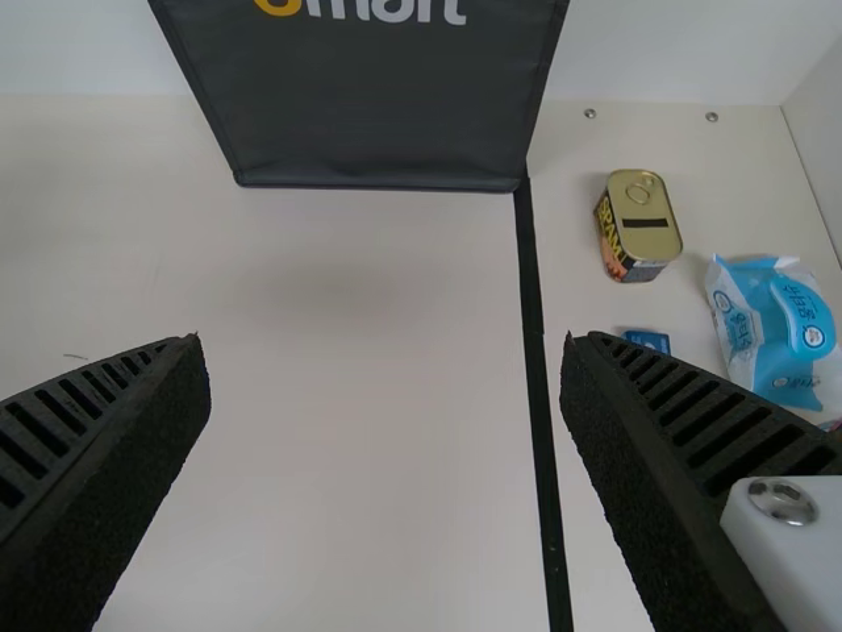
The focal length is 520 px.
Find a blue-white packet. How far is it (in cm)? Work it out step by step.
Location: (772, 319)
Edge pixels: (758, 258), (795, 407)
Apparent span = sqrt((795 - 758)**2 + (407 - 258)**2) = 154 px
True span ~ 13.4 cm
Distance from the camera = focal length * true span / apparent span = 520 * 13.4 / 154 = 45.2 cm
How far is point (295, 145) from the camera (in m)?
0.49
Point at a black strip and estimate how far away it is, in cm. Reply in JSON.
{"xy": [557, 582], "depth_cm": 38.7}
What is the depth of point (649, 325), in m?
0.48
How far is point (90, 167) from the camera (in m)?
0.54
